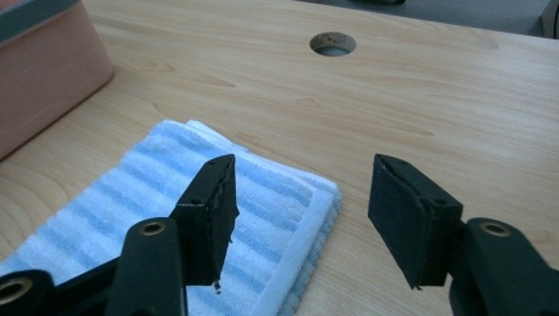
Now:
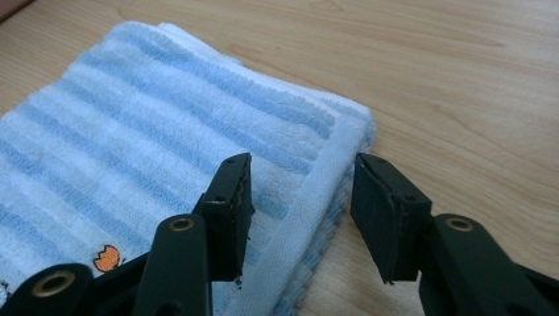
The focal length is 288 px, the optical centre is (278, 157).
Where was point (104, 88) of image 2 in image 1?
[153, 170]
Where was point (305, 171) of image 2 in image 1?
[293, 229]
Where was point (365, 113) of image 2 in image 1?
[334, 188]
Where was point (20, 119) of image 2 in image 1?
[97, 193]
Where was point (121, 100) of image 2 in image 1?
[165, 179]
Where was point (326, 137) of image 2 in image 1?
[306, 205]
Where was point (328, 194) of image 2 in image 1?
[308, 244]
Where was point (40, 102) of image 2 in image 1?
[109, 180]
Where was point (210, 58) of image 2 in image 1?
[227, 148]
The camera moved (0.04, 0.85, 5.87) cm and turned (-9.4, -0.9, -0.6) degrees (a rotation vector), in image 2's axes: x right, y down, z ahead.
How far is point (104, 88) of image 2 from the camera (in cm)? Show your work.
Same point in image 1: (153, 170)
Lens distortion: small
With the camera's turn undone = (153, 170) rotated by (9.4, 0.9, 0.6) degrees = (158, 121)
Parallax in x = 158 - 104 = 54 px
Pixels from centre = 158 - 278 = -120 px
Depth = (focal length * move right - pixels from centre * move ahead) / parallax = (288 * 0.04 - (-120) * 5.87) / 54 = (11.52 - (-704.4)) / 54 = 715.92 / 54 = 13.3 cm
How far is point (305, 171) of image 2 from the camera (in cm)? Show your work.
Same point in image 1: (293, 229)
Lens distortion: small
With the camera's turn undone = (293, 229) rotated by (9.4, 0.9, 0.6) degrees = (297, 181)
Parallax in y = 181 - 171 = 10 px
Pixels from centre = 181 - 157 = 24 px
Depth = (focal length * move down - pixels from centre * move ahead) / parallax = (288 * 0.85 - 24 * 5.87) / 10 = (244.8 - 140.88) / 10 = 103.92 / 10 = 10.4 cm
